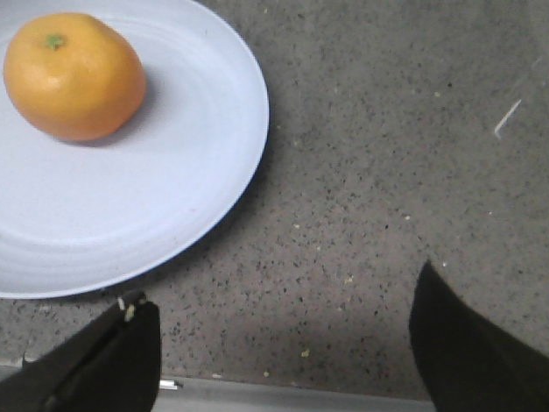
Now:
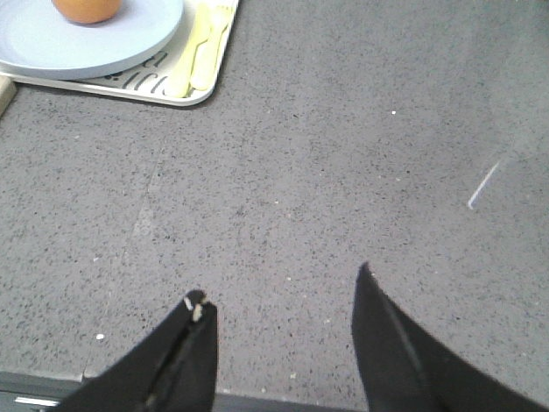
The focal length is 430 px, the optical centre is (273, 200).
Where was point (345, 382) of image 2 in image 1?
[374, 360]
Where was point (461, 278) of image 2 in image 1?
[522, 220]
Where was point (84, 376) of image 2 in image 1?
[25, 360]
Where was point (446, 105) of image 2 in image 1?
[494, 0]
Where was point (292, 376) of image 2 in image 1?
[304, 354]
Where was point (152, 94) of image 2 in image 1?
out of view
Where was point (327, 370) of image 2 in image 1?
[351, 344]
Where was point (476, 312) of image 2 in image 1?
[544, 263]
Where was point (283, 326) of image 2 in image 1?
[290, 288]
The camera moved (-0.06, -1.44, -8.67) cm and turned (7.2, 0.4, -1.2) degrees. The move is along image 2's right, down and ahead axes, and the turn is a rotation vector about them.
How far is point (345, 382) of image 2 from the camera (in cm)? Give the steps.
In image 1: (374, 360)
Lens distortion: small
With the camera's turn undone = (374, 360) rotated by (-7.2, -0.4, 1.2) degrees = (372, 427)
Disparity in y = 427 - 382 = 45 px
Pixels from centre = 427 - 200 = 227 px
Depth = (focal length * move down - pixels from centre * move ahead) / disparity = (430 * (-1.44) - 227 * (-8.67)) / 45 = (-619.2 - (-1968.09)) / 45 = 1348.89 / 45 = 30.0 cm
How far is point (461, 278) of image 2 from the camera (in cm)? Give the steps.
In image 1: (522, 220)
Lens distortion: small
With the camera's turn undone = (522, 220) rotated by (-7.2, -0.4, 1.2) degrees = (521, 280)
Disparity in x = 521 - 461 = 60 px
Pixels from centre = 521 - 273 = 248 px
Depth = (focal length * move right - pixels from centre * move ahead) / disparity = (430 * (-0.06) - 248 * (-8.67)) / 60 = (-25.8 - (-2150.16)) / 60 = 2124.36 / 60 = 35.4 cm
